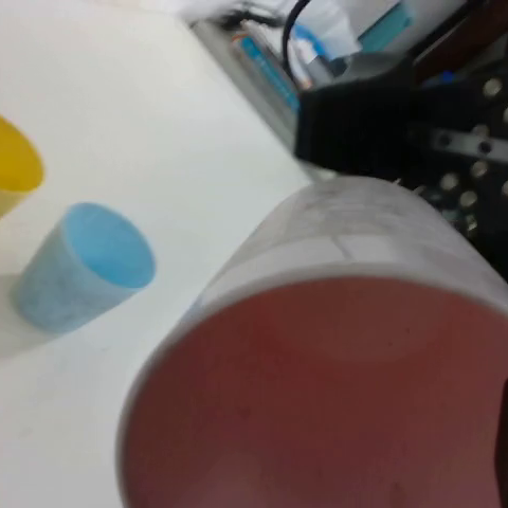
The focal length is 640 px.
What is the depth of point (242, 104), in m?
1.117
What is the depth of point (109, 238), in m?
0.496
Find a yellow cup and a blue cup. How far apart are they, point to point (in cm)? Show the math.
Yellow cup: pixel (5, 164), depth: about 46.9 cm
Blue cup: pixel (94, 261), depth: about 48.6 cm
Gap across the image: about 9.2 cm
Depth gap = 48.6 - 46.9 = 1.7 cm
Total distance = sqrt(gap across the image^2 + depth gap^2) = sqrt(9.2^2 + 1.7^2) = 9.4 cm
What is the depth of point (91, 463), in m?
0.457
